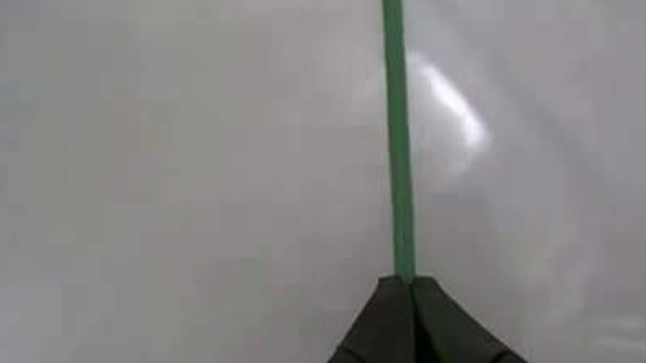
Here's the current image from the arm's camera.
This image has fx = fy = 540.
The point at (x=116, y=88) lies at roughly 14.3 centimetres from the camera.
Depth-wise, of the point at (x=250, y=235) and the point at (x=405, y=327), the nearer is the point at (x=405, y=327).
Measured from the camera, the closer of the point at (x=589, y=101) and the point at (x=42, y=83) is the point at (x=589, y=101).
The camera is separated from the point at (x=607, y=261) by 11.5 centimetres.
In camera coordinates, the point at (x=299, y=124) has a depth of 13.2 centimetres.
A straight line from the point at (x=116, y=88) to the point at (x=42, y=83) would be 2.1 centimetres long.
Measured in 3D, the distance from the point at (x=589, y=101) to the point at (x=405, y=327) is 7.6 centimetres.
